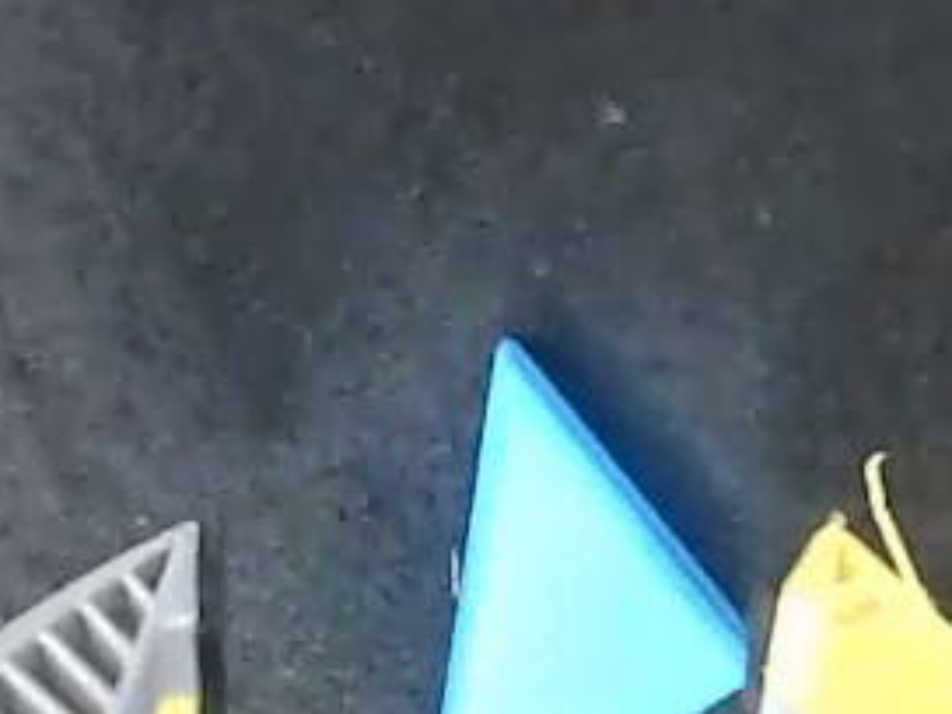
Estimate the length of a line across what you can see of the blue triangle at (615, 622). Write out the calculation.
Real size ≈ 2.5 cm
Endpoints: (456, 603), (748, 638)
Size in pixels = √((748 - 456)² + (638 - 603)²) = 294 px
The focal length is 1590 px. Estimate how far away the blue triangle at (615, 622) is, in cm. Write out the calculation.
Depth = focal length × real size / size in pixels = 1590 × 2.5 / 294 = 13.5 cm
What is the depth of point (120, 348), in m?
0.127
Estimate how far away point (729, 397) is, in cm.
12.7
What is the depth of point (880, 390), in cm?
12.6
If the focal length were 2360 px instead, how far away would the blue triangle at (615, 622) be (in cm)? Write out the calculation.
Depth = focal length × real size / size in pixels = 2360 × 2.5 / 294 = 20.1 cm
